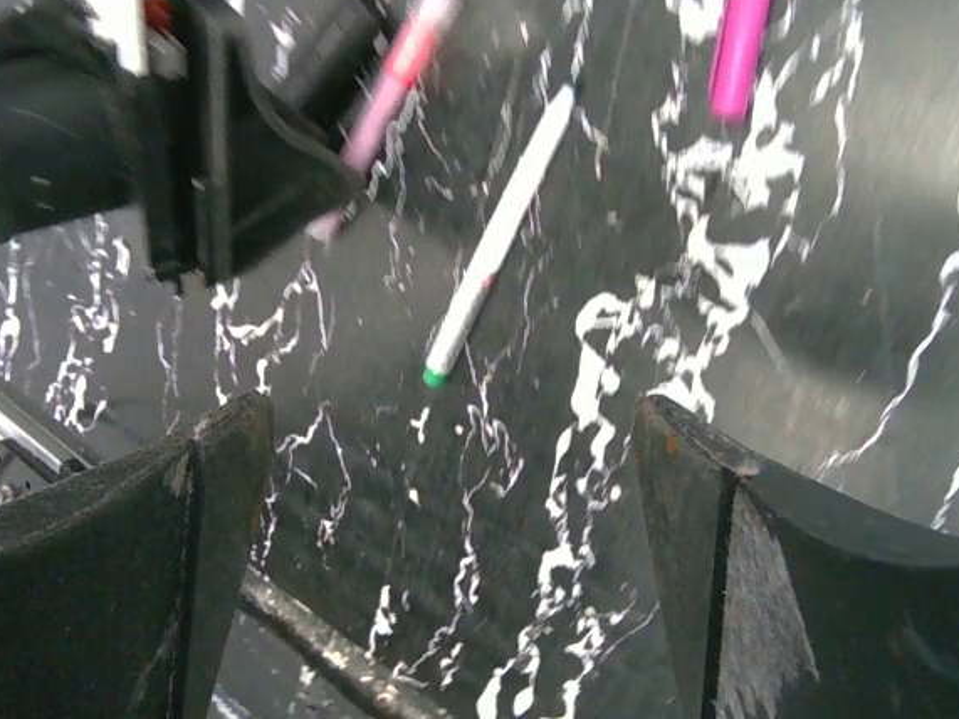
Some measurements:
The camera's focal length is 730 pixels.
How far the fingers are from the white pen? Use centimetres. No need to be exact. 14
